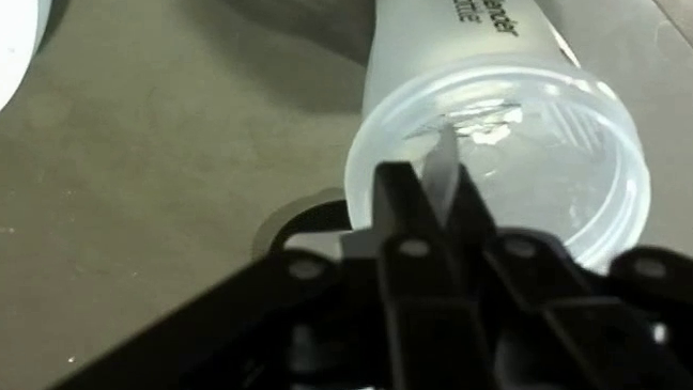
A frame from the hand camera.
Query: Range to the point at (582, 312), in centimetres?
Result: 10.6
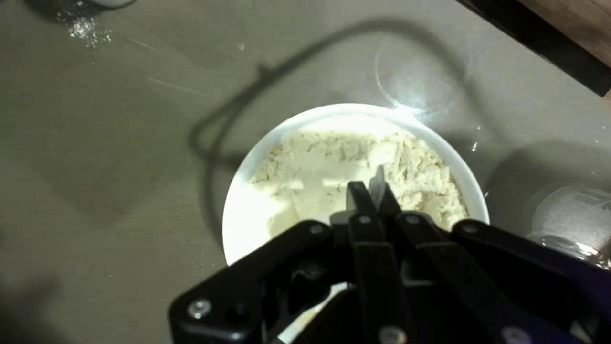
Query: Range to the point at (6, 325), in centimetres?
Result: 35.6
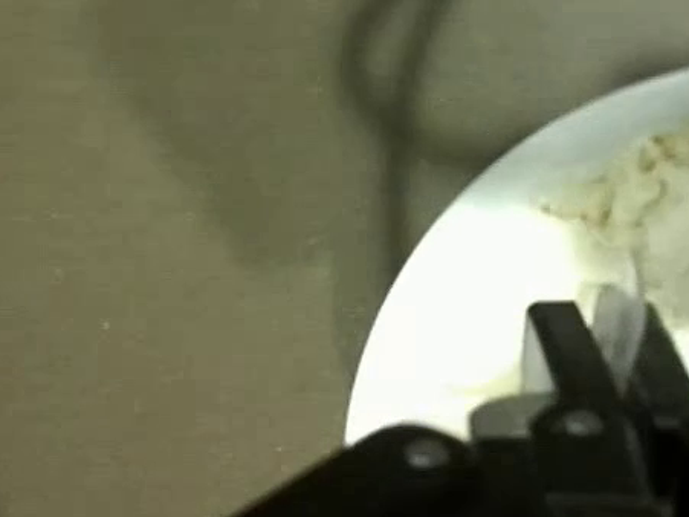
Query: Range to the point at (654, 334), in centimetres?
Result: 15.1
